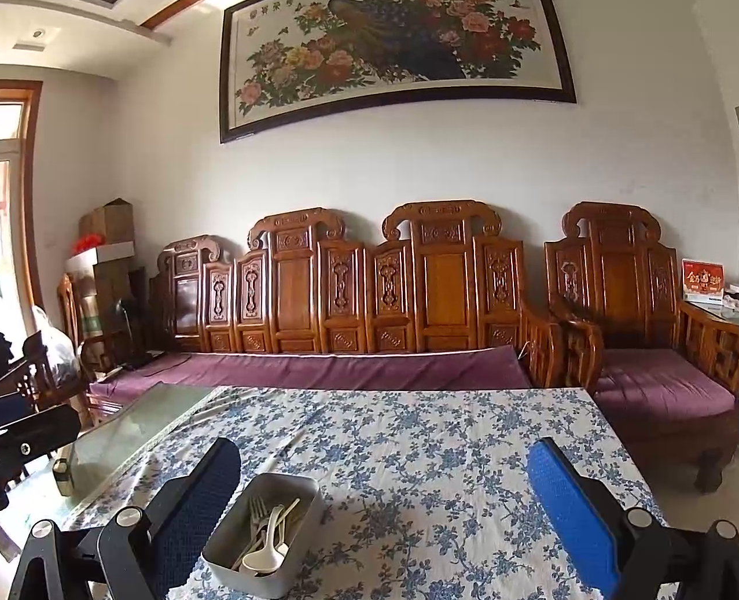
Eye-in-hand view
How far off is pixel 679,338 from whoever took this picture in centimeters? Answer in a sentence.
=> The range from the camera to pixel 679,338 is 115.6 cm.
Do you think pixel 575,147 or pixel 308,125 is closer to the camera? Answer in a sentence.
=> In the depth comparison of pixel 575,147 and pixel 308,125, the closer one is pixel 575,147.
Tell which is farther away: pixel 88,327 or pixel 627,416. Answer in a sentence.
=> From the camera's viewpoint, the farther of pixel 88,327 and pixel 627,416 is pixel 88,327.
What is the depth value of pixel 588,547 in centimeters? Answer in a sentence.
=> Pixel 588,547 lies at roughly 6.0 cm from the camera.
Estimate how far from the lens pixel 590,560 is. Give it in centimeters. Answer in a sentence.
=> Pixel 590,560 sits 5.6 cm from the camera.
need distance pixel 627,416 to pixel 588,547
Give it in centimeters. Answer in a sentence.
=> Taking depth into account, pixel 627,416 and pixel 588,547 are 104.3 cm apart.
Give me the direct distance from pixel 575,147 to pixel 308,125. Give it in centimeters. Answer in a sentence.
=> Pixel 308,125 lies at a distance from pixel 575,147 of about 127.5 cm.
